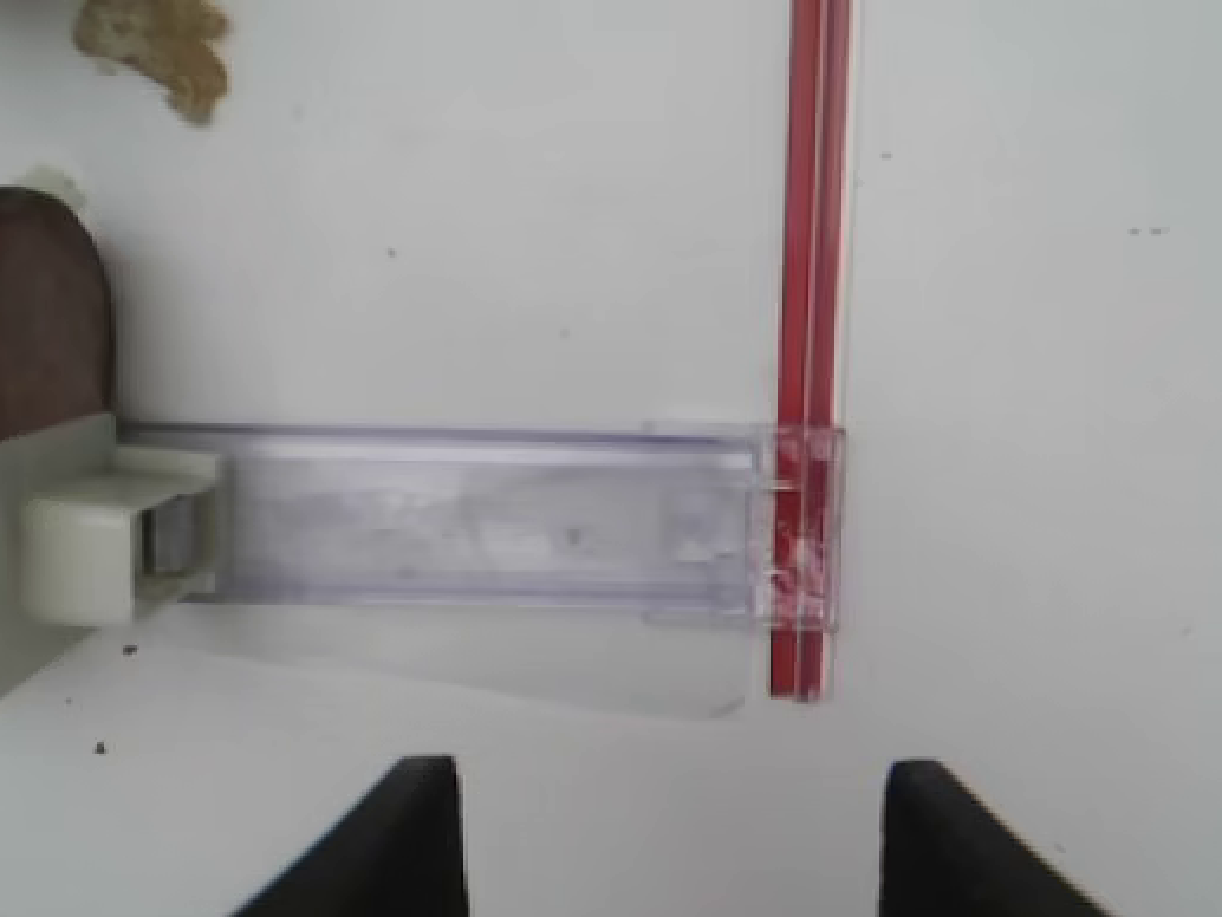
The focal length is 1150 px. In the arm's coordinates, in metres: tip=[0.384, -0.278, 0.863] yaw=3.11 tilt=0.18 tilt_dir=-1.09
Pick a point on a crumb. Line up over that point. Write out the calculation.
Crumb: pixel (161, 36)
Where the gripper would land: (719, 588)
Offset right in the picture ≈ -0.097 m
Offset up in the picture ≈ 0.097 m
Picture right, in the arm's axes = (cos(yaw), sin(yaw)) = (cos(3.11), sin(3.11)) = (-1.000, 0.032)
Picture up, in the arm's axes = (-sin(yaw), cos(yaw)) = (-0.032, -1.000)
Move = offset right × picture right + offset up × picture up = -0.097 × (-1.000, 0.032) + 0.097 × (-0.032, -1.000) = (0.094, -0.100) m
Goal = tip + move = (0.384, -0.278) + (0.094, -0.100) = (0.478, -0.378) m
Length of the move = √(0.094² + (-0.100)²) = 0.137 m
Lined up before the move (within 0.02 m)? 0.137 ≥ 0.02, so no
